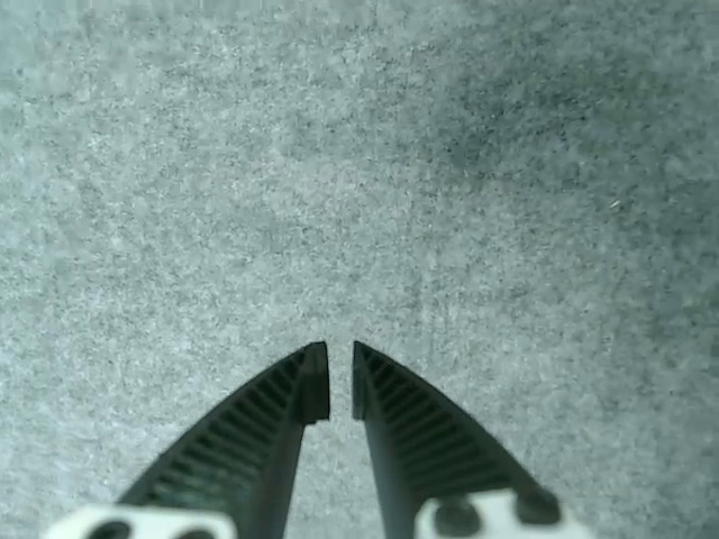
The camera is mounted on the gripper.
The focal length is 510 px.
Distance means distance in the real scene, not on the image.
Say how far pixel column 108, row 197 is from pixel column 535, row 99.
approx. 7.4 inches
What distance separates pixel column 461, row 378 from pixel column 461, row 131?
approx. 4.2 inches
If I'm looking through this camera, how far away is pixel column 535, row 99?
approx. 7.9 inches
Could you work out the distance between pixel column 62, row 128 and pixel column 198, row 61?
approx. 2.8 inches
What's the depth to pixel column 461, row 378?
approx. 9.0 inches
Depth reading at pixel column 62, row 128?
approx. 8.9 inches
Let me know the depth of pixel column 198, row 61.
approx. 8.4 inches
